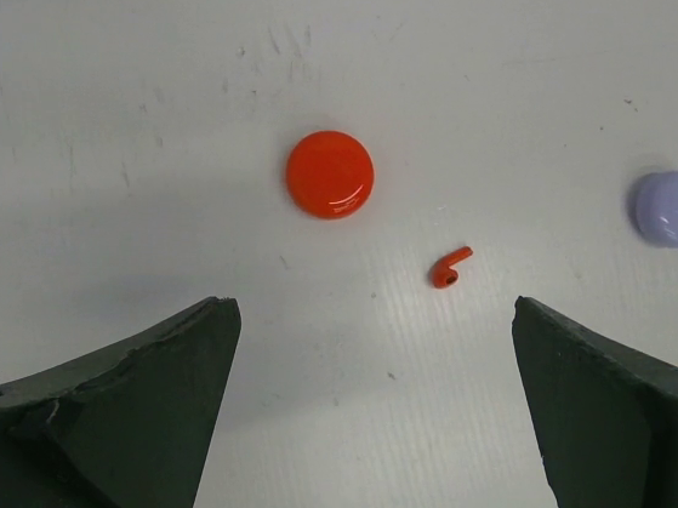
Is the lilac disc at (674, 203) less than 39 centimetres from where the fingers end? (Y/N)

Y

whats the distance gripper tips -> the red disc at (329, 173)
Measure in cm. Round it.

13 centimetres

